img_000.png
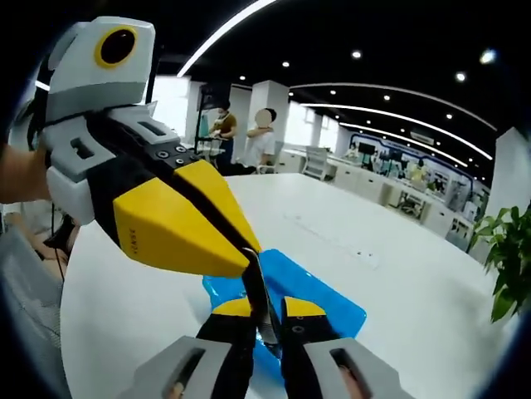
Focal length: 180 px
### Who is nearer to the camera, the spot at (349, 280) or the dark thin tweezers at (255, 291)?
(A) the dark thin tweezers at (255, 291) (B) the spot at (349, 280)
(A)

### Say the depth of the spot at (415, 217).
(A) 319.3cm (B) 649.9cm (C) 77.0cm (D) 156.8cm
(A)

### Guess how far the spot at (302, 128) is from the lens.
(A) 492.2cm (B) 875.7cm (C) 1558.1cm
(A)

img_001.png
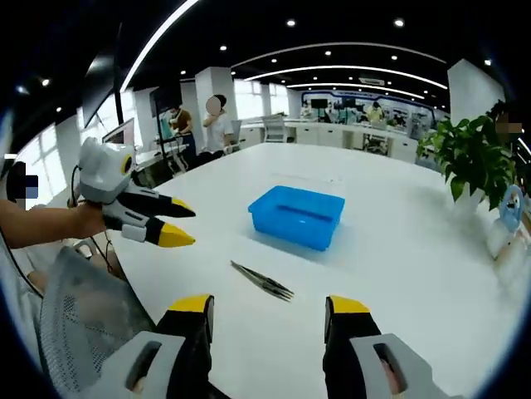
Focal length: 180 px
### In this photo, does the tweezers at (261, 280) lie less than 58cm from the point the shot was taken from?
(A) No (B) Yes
(B)

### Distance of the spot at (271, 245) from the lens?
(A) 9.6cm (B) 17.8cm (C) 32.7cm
(C)

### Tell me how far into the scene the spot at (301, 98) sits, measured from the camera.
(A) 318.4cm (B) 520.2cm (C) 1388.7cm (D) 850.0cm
(B)

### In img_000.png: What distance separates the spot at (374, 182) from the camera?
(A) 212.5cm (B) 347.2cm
(A)

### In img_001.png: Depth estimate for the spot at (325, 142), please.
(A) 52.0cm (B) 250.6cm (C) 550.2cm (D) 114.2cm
(B)

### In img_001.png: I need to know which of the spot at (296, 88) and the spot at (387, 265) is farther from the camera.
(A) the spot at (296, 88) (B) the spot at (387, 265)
(A)

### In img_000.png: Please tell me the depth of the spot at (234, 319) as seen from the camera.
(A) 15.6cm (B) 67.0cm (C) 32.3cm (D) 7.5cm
(D)

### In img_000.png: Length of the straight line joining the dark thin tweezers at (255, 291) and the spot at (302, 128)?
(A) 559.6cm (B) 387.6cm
(A)

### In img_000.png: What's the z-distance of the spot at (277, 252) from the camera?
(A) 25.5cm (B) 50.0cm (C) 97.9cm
(A)

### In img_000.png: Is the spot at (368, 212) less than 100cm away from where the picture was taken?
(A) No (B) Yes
(B)

